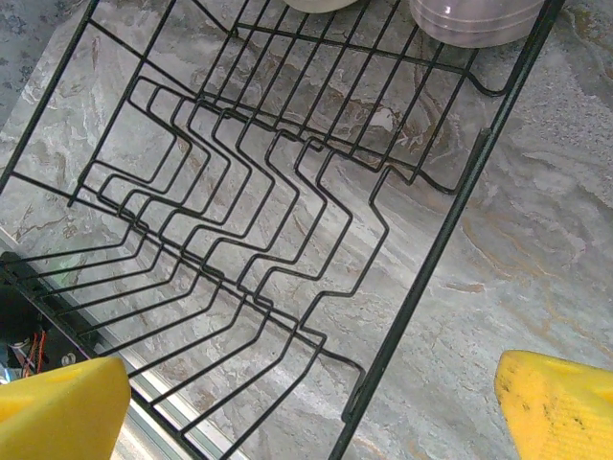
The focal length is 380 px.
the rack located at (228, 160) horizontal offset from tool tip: Left 0.077 m.
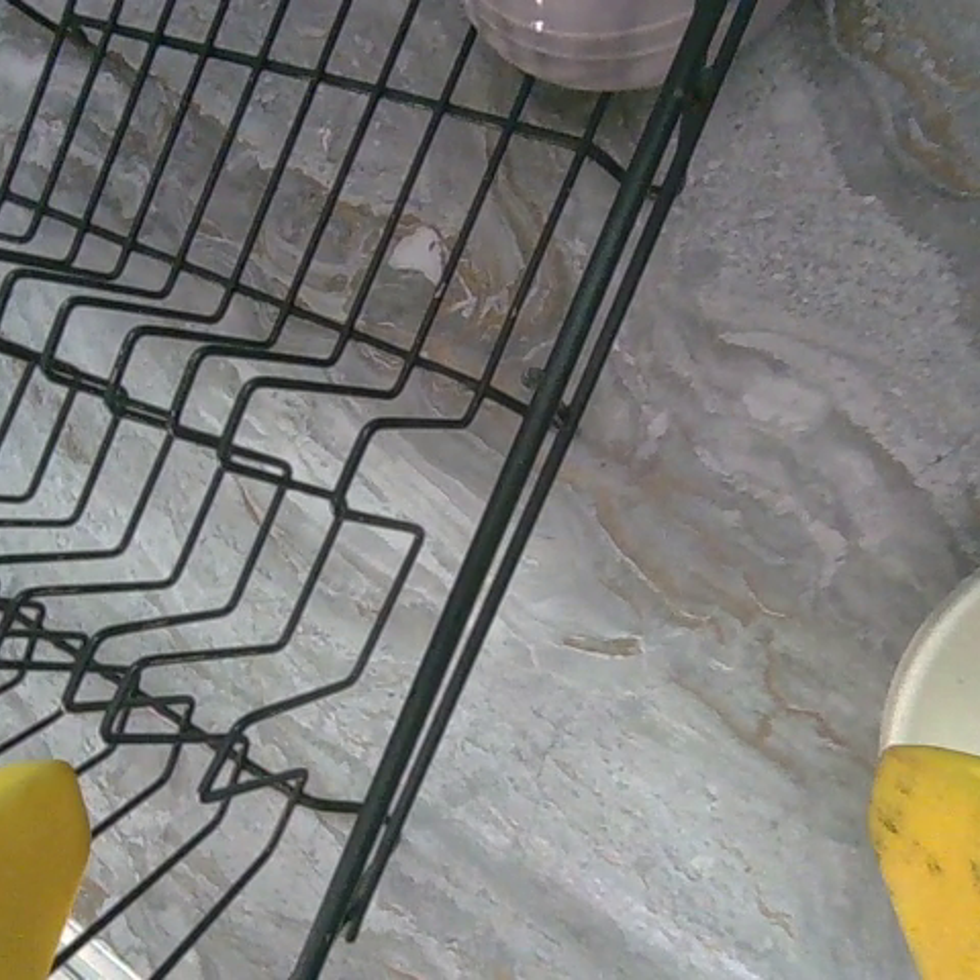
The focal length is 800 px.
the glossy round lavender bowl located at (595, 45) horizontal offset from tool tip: Right 0.034 m.
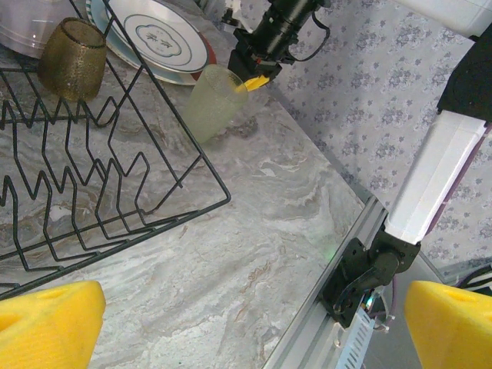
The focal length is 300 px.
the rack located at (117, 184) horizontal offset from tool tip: Left 0.178 m.
